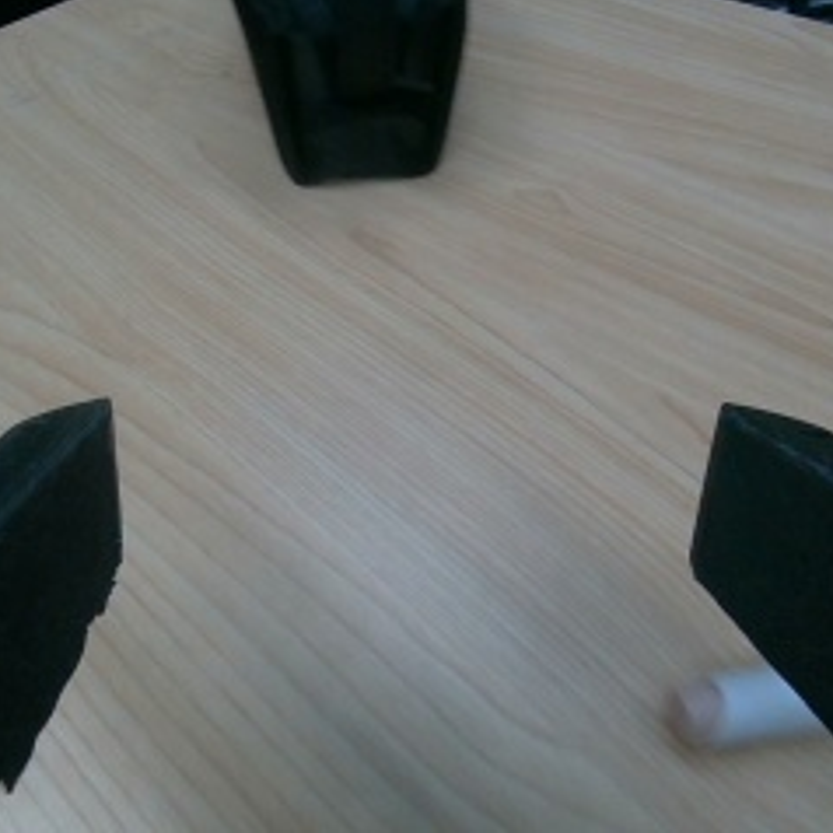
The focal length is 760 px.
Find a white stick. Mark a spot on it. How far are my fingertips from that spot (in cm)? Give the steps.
Where the fingertips would meet: at (391, 470), depth: about 11.2 cm
White stick: at (736, 708), depth: about 14.4 cm
Ahead = object depth - fingertip depth = 14.4 - 11.2 = 3.2 cm
Right of the fingertips: about 6.9 cm
Down from the fingertips: about 4.8 cm
Total distance = sqrt(ahead^2 + right^2 + down^2) = sqrt(3.2^2 + 6.9^2 + 4.8^2) = 9.0 cm
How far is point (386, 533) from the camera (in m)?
0.187
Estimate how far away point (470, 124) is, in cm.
30.7
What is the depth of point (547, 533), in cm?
18.4
